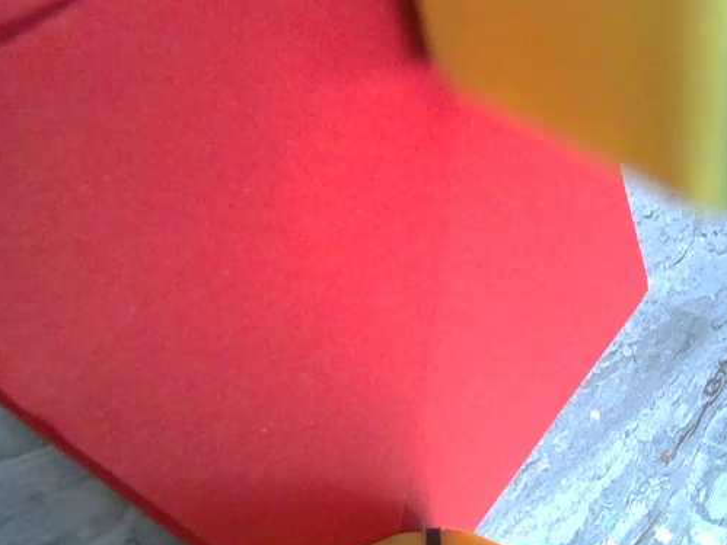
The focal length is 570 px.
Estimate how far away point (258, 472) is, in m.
0.070
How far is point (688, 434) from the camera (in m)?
0.164
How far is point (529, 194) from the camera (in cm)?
9.3
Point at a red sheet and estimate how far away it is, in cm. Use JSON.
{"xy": [303, 295], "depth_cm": 6.9}
